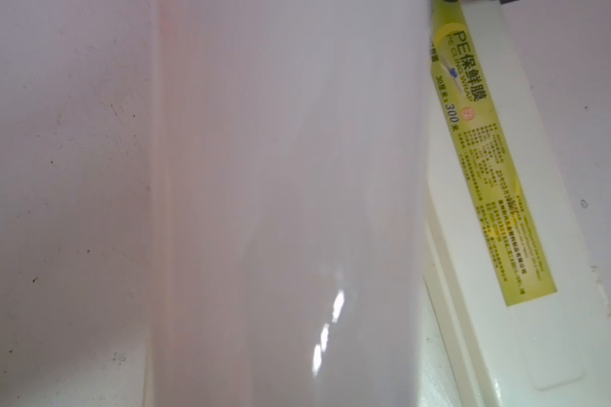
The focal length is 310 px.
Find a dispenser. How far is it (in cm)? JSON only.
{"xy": [503, 203], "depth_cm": 16.9}
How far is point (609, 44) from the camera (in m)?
0.246
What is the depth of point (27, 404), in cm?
18.4
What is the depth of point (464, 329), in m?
0.173
